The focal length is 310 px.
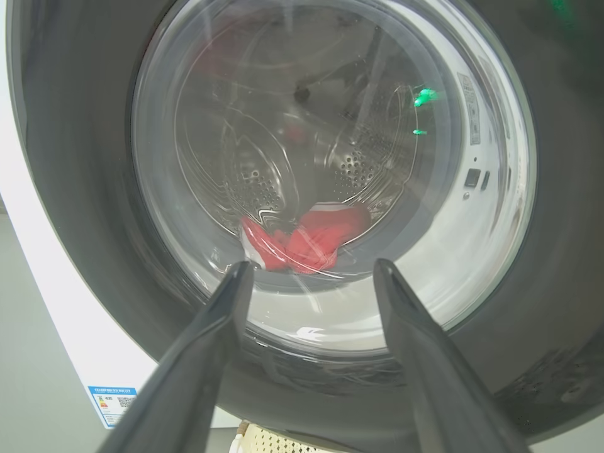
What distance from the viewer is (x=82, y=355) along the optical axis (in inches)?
16.12

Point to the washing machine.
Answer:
(77, 334)

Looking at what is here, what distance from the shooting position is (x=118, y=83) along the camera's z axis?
0.880ft

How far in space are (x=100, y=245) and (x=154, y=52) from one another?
18.6cm

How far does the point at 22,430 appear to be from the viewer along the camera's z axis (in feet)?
1.649

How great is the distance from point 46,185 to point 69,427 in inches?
19.56

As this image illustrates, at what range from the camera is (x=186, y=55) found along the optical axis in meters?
0.290

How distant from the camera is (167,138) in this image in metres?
0.319

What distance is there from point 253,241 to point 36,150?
0.230 m

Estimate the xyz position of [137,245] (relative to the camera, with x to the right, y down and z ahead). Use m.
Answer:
(-0.164, 0.019, 0.311)

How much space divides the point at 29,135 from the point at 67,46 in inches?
3.00

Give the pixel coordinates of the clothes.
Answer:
(306, 239)

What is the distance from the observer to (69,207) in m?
0.280

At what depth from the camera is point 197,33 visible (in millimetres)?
280

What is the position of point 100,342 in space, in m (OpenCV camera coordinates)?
(-0.265, 0.153, 0.398)

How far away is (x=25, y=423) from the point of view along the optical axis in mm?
514

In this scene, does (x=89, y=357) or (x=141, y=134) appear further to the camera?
(x=89, y=357)
